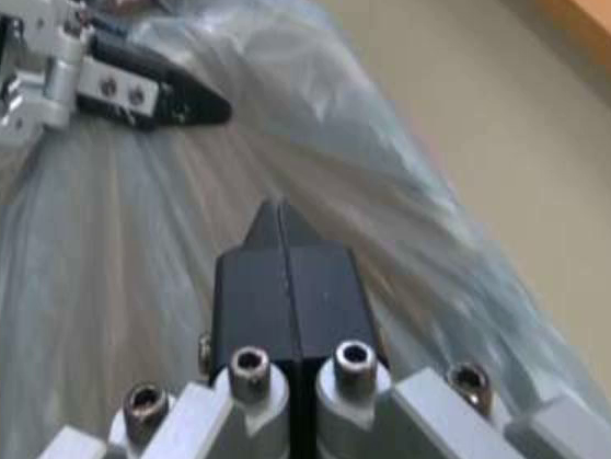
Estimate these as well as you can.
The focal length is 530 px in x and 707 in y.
<question>does the camera sit more than 0.2 m from the point at (x=278, y=264)</question>
<answer>No.</answer>
<question>Please report the distance between the lens and the point at (x=450, y=31).</question>
<answer>0.398 m.</answer>
<question>Can you tell how far the point at (x=551, y=29) is from the camera?</question>
<answer>0.338 m.</answer>
<question>how far away is the point at (x=262, y=374) from the camera in this shot</question>
<answer>0.091 m.</answer>
<question>How long would a straight line from the point at (x=458, y=79) to the point at (x=278, y=264) be?</question>
<answer>0.321 m.</answer>
<question>the depth at the point at (x=458, y=79)?</question>
<answer>0.404 m.</answer>
